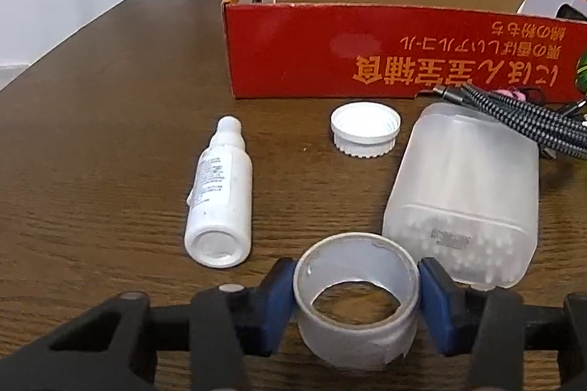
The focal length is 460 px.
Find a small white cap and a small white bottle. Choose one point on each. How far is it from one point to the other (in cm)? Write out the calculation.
Small white cap: at (366, 127), depth ≈ 26.1 cm
Small white bottle: at (220, 199), depth ≈ 18.5 cm
Difference across the image ≈ 7.1 cm
Depth difference = 26.1 − 18.5 = 7.6 cm
Distance = √(difference across the image² + depth difference²) = √(7.1² + 7.6²) = 10.4 cm
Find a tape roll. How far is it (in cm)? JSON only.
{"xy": [338, 259], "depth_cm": 17.2}
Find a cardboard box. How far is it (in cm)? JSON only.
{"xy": [312, 25], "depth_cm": 28.6}
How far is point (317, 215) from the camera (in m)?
0.221
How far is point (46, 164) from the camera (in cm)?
24.2
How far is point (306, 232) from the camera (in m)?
0.211
